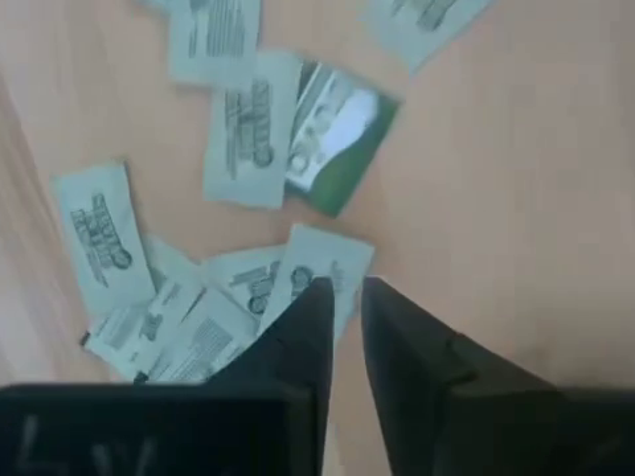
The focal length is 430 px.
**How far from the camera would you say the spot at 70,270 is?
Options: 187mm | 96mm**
187mm

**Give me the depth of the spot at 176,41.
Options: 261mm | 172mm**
172mm

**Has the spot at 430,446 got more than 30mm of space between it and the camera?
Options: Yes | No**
Yes

